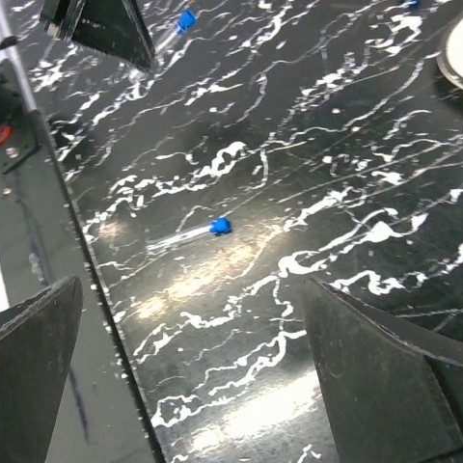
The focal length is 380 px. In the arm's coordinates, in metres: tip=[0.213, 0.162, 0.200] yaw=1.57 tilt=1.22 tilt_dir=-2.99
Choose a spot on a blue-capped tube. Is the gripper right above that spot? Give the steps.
Blue-capped tube: at (217, 227)
Going straight down, the gripper lands at: (278, 324)
Offset right in the image ≈ -0.048 m
Offset up in the image ≈ 0.090 m
Image right, in the arm's axes = (cos(yaw), sin(yaw)) = (cos(1.57), sin(1.57)) = (0.001, 1.000)
Image up, in the arm's axes = (-sin(yaw), cos(yaw)) = (-1.000, 0.001)
Move = offset right * image right + offset up * image up = -0.048 * (0.001, 1.000) + 0.090 * (-1.000, 0.001) = (-0.090, -0.048) m
Goal = tip + move = (0.213, 0.162) + (-0.090, -0.048) = (0.123, 0.114) m
Length of the move = sqrt((-0.090)^2 + (-0.048)^2) = 0.102 m
Lined up (within 0.02 m)? 0.102 >= 0.02, so no
